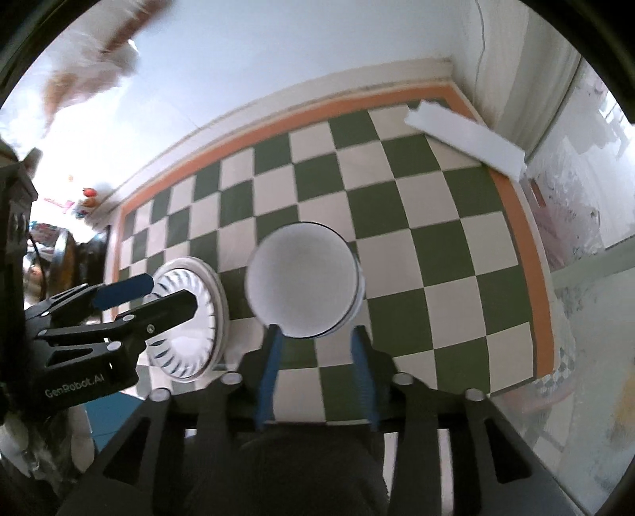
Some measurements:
[INFO] the surface at (119, 189) depth: 0.527 metres
[INFO] the surface at (205, 193) z-depth: 0.438 metres
[INFO] point-to-point distance the surface at (205, 193)–the surface at (233, 161): 0.085 metres
[INFO] the surface at (457, 267) depth (from camera): 0.281 metres
[INFO] the surface at (196, 228) camera distance: 0.425 metres
[INFO] the surface at (406, 439) camera distance: 0.050 metres
[INFO] the surface at (482, 141) depth: 0.277 metres
[INFO] the surface at (233, 161) distance to camera: 0.434 metres
